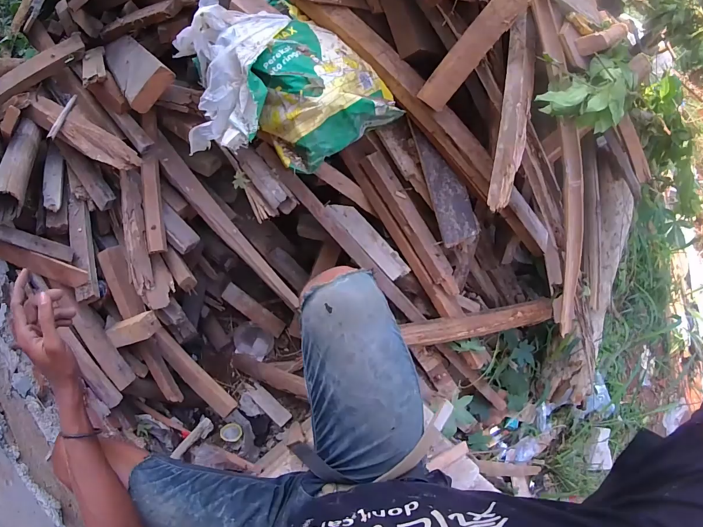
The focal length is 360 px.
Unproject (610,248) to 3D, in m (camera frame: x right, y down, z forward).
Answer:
(0.818, -0.037, 0.924)

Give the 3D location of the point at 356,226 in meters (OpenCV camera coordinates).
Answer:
(0.013, -0.096, 0.925)

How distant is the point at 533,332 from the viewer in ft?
3.717

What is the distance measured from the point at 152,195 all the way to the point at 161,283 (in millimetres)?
219

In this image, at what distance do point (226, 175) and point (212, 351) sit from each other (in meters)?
0.622

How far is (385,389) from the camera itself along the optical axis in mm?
388

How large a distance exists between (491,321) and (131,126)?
1061mm

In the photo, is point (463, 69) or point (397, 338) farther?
point (463, 69)

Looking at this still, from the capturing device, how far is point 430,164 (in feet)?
2.681

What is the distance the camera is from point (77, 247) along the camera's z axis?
70.9 cm

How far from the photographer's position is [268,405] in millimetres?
1135

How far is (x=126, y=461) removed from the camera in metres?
0.339

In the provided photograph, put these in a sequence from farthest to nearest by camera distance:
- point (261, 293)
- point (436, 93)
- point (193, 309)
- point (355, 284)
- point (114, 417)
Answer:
point (261, 293) > point (193, 309) > point (114, 417) > point (436, 93) > point (355, 284)

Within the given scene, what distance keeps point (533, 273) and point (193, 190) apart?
130.2 cm

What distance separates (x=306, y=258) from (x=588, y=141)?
1.073 metres

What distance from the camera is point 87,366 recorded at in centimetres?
70.5

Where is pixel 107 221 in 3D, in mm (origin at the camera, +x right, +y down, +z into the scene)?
(-722, -114, 874)

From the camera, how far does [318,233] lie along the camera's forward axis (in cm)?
95.9

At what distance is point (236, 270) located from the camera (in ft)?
3.809

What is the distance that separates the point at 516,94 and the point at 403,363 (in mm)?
542

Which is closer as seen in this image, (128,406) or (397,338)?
(397,338)

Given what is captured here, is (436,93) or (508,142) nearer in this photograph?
(508,142)

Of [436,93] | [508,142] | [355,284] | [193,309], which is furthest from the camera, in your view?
[193,309]
